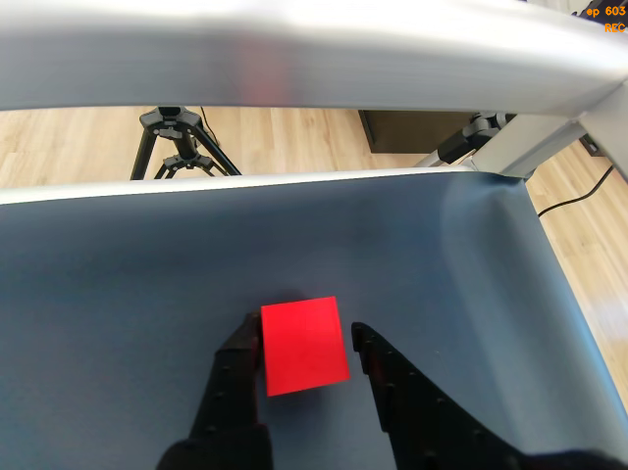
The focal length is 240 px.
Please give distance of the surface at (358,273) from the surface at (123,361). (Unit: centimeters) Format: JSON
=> {"result_cm": 14}
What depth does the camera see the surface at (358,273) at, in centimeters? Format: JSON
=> {"result_cm": 16}
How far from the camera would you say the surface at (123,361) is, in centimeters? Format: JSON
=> {"result_cm": 12}
